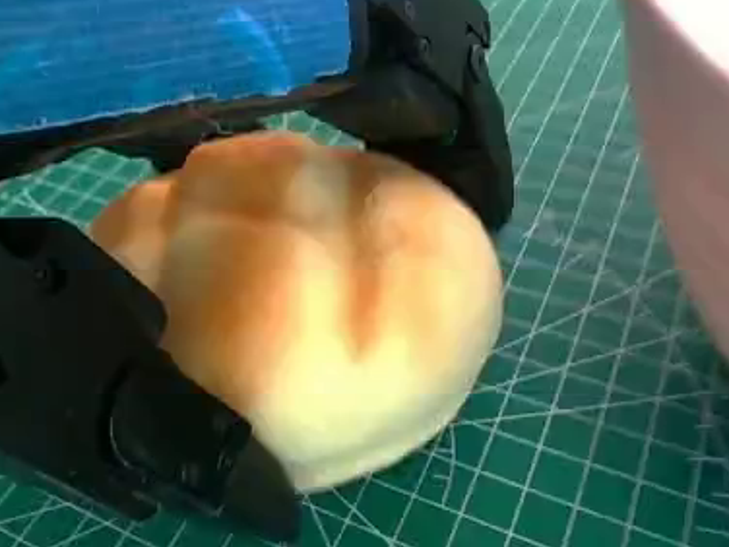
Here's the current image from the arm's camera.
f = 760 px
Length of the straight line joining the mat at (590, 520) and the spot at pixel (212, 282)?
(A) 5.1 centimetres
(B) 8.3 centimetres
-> (B)
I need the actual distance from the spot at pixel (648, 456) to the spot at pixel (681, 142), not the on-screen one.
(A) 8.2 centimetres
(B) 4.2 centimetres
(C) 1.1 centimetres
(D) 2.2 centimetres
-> (A)
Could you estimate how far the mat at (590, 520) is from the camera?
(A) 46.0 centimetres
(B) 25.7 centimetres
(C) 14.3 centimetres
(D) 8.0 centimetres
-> (C)
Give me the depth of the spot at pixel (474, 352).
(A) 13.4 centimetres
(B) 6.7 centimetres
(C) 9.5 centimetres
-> (A)
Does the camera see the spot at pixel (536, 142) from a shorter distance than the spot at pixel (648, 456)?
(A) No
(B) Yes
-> (A)
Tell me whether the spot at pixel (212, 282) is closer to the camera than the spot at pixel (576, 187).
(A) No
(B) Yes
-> (B)
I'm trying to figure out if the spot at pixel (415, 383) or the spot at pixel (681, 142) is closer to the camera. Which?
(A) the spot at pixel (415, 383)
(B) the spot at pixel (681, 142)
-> (B)
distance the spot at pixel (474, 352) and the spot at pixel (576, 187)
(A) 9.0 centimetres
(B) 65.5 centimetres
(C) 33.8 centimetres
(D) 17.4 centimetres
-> (A)
